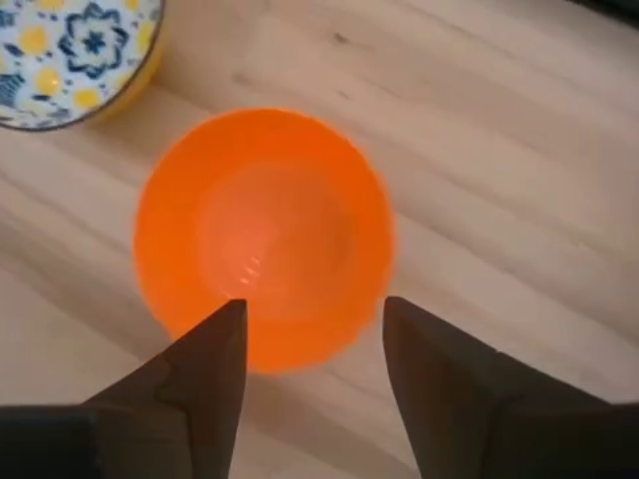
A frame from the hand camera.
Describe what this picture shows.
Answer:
Seen from above, an empty orange bowl sits on a light wooden surface between two dark gripper fingers, with part of a floral-patterned dish at the upper left.
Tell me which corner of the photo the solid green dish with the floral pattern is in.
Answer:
The floral-patterned dish is in the upper left corner, but it's white, blue and yellow rather than solid green.
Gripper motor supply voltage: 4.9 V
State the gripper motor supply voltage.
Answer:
4.9 V
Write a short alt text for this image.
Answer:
Dark gripper fingers reaching toward a bright, round orange bowl on a wooden surface.
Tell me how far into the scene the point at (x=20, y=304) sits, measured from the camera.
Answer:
24.4 cm from the camera.
